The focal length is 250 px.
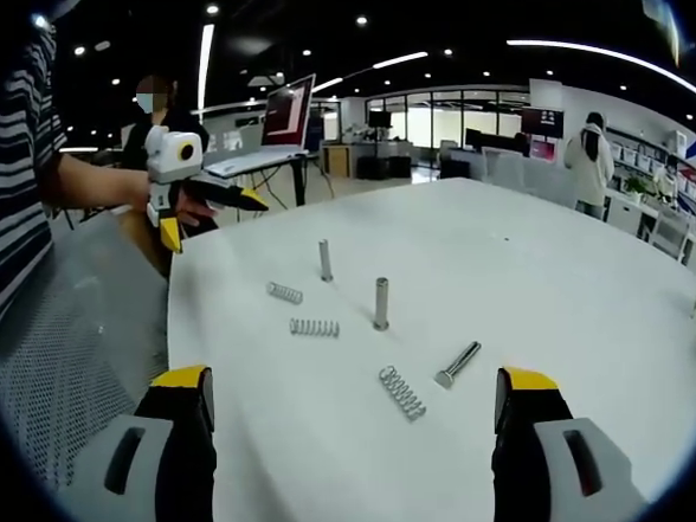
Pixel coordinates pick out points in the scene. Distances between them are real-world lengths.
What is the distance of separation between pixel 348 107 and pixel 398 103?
122.4 cm

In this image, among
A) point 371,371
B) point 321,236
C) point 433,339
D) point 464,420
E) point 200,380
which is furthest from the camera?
point 321,236

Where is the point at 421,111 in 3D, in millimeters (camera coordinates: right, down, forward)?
(1739, -3507, 4975)

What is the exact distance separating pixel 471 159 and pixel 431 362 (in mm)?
4802

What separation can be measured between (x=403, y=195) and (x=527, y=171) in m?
0.664

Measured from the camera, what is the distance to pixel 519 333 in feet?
0.737

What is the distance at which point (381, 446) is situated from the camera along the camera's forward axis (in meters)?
0.142

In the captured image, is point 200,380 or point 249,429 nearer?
point 200,380

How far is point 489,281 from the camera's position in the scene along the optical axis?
32.1 centimetres

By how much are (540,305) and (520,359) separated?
11.3 cm

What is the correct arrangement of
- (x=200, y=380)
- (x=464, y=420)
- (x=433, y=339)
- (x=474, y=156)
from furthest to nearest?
1. (x=474, y=156)
2. (x=433, y=339)
3. (x=464, y=420)
4. (x=200, y=380)

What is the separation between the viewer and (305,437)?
0.498 ft

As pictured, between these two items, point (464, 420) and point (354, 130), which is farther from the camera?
point (354, 130)

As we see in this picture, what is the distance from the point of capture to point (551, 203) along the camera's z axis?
2.534ft

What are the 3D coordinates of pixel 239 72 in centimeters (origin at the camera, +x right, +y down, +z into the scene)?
(-218.6, -384.4, 368.8)

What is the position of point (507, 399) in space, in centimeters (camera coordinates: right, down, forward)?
(5.8, 5.0, 6.7)

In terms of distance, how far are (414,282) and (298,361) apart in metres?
0.190

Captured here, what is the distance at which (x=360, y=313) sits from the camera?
284 millimetres

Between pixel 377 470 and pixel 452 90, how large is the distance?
625.6 cm

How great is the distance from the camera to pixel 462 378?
0.619 ft

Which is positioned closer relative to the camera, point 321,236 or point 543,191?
point 321,236

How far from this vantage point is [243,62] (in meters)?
3.382

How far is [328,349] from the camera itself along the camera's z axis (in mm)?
235
